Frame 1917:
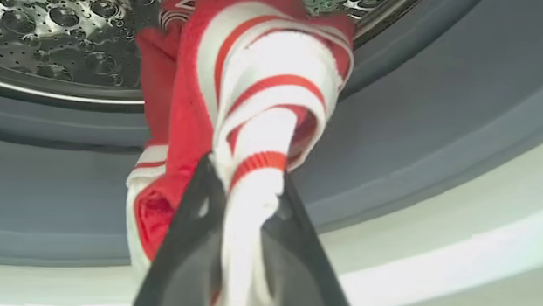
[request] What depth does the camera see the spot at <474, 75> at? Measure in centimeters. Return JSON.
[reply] {"result_cm": 15}
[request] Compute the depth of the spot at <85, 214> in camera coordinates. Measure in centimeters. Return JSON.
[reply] {"result_cm": 18}
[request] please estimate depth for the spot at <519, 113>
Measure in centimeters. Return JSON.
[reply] {"result_cm": 13}
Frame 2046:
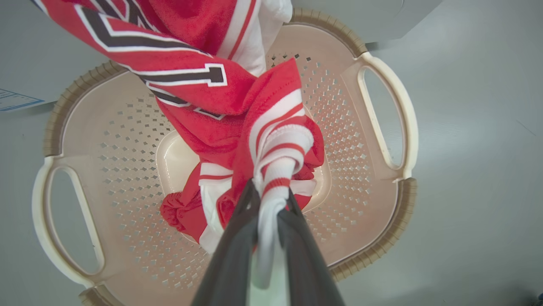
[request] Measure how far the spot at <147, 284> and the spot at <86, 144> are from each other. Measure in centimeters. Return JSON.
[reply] {"result_cm": 14}
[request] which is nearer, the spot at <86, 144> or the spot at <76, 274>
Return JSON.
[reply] {"result": "spot at <76, 274>"}
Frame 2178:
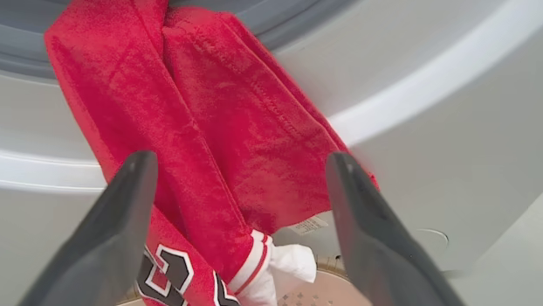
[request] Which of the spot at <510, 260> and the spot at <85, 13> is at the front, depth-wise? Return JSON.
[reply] {"result": "spot at <85, 13>"}
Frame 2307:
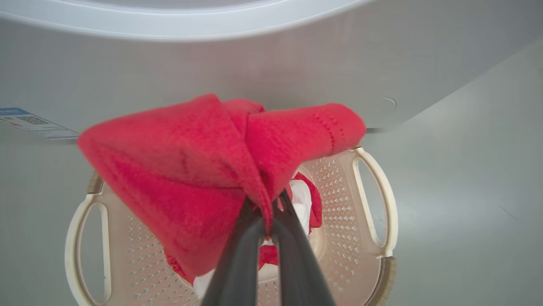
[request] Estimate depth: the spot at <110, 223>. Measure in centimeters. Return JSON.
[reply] {"result_cm": 21}
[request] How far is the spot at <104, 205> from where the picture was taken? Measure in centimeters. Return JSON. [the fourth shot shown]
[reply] {"result_cm": 21}
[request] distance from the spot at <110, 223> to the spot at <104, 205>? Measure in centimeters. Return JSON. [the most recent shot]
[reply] {"result_cm": 2}
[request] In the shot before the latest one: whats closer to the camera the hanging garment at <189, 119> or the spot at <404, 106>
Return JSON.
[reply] {"result": "hanging garment at <189, 119>"}
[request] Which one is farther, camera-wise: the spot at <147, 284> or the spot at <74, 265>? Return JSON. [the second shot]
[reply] {"result": "spot at <147, 284>"}
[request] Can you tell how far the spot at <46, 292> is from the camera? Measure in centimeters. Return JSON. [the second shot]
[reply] {"result_cm": 26}
